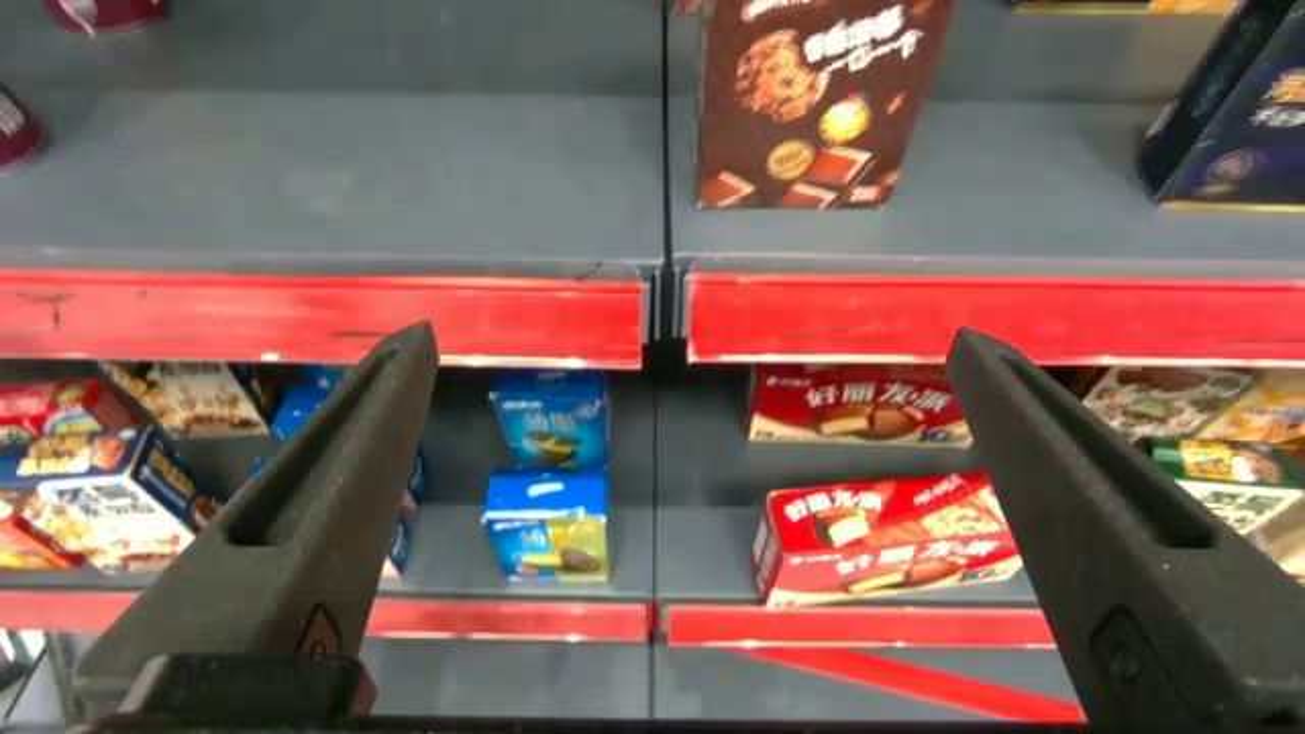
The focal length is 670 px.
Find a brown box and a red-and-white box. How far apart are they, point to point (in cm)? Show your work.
Brown box: at (818, 64), depth: about 27.0 cm
Red-and-white box: at (890, 537), depth: about 57.8 cm
Offset in the image plane: about 30.6 cm
Depth offset = 57.8 - 27.0 = 30.8 cm
Distance = sqrt(offset in the image plane^2 + depth offset^2) = sqrt(30.6^2 + 30.8^2) = 43.4 cm
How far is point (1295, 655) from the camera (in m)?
0.063
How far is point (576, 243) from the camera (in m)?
0.307
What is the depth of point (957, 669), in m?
0.868
